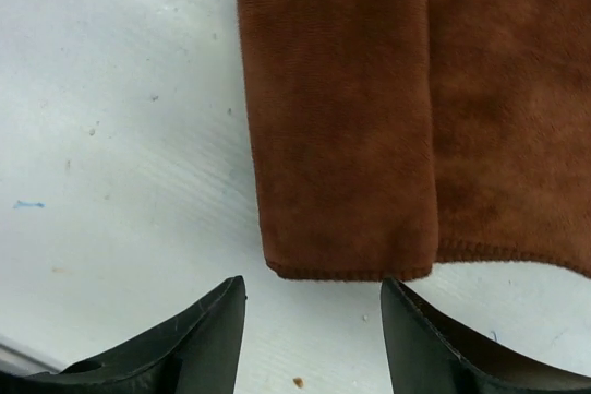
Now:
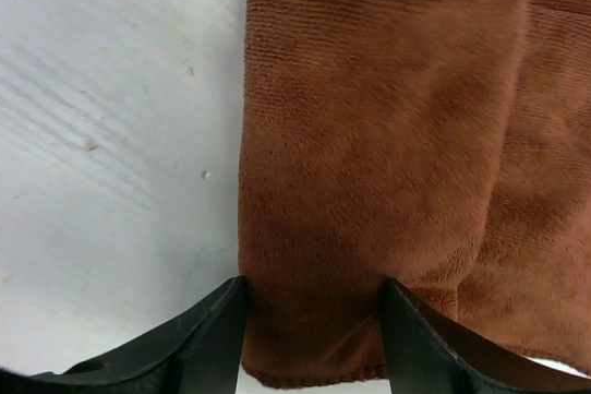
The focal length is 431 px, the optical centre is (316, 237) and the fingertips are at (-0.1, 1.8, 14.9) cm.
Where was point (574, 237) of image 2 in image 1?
[527, 127]
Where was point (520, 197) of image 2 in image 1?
[470, 96]
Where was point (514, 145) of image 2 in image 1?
[456, 54]
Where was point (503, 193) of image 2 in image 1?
[456, 96]
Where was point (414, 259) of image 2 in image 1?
[372, 148]
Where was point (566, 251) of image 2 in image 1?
[522, 140]
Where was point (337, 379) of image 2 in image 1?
[347, 276]
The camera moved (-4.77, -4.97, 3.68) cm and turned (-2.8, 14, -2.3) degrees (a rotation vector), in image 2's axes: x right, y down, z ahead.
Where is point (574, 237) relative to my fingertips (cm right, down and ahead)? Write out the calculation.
Same point in image 1: (527, 127)
Lens distortion: small
Without the rotation = (527, 127) rotated by (2.8, -14, 2.3) degrees = (414, 120)
Disparity in x = 414 - 574 = -160 px
Pixels from centre = 414 - 316 = 98 px
Depth = (focal length * move right - pixels from centre * move ahead) / disparity = (431 * (-4.77) - 98 * 3.68) / (-160) = (-2055.87 - 360.64) / (-160) = -2416.51 / (-160) = 15.1 cm
Right of the camera ~ 9.2 cm
Down from the camera ~ 0.0 cm
From the fingertips = (right, down, depth) - fingertips = (9.2, 0.0, 15.1) - (-0.1, 1.8, 14.9) = (9.3, -1.8, 0.2) cm
Is that point where the fingertips would close? no
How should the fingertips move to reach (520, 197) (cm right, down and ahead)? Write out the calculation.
Same point in image 1: (470, 96)
Lens distortion: small
Without the rotation = (470, 96) rotated by (2.8, -14, 2.3) degrees = (366, 85)
Disparity in x = 366 - 520 = -154 px
Pixels from centre = 366 - 316 = 50 px
Depth = (focal length * move right - pixels from centre * move ahead) / disparity = (431 * (-4.77) - 50 * 3.68) / (-154) = (-2055.87 - 184) / (-154) = -2239.87 / (-154) = 14.5 cm
Right of the camera = (x - centre x) * depth / focal length = (520 - 316) * 14.5 / 431 = 6.9 cm
Down from the camera = (y - centre y) * depth / focal length = (197 - 237) * 14.5 / 431 = -1.3 cm
From the fingertips = (right, down, depth) - fingertips = (6.9, -1.3, 14.5) - (-0.1, 1.8, 14.9) = (7.0, -3.1, -0.4) cm
Is that point where the fingertips would close? no
